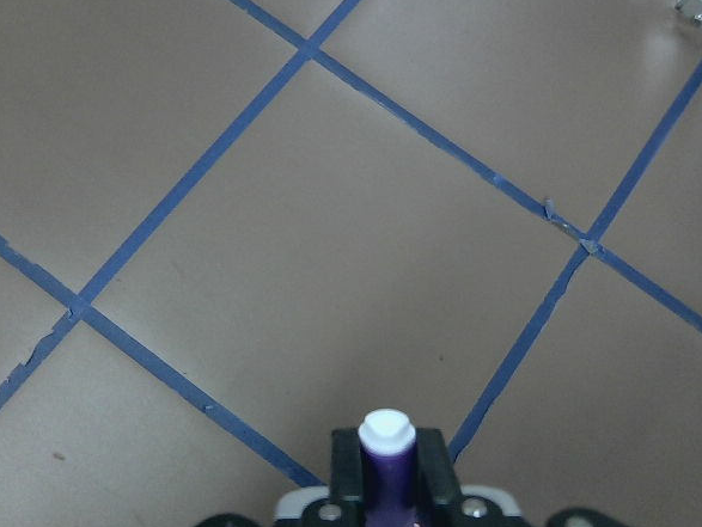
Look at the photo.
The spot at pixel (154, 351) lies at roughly 12.6 inches from the camera.
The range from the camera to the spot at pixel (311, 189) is 14.1 inches.
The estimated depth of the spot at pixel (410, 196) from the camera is 14.3 inches.
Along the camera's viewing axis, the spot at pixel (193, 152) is 14.0 inches out.
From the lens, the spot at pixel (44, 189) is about 13.4 inches away.
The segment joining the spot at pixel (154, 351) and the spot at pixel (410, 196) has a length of 7.3 inches.
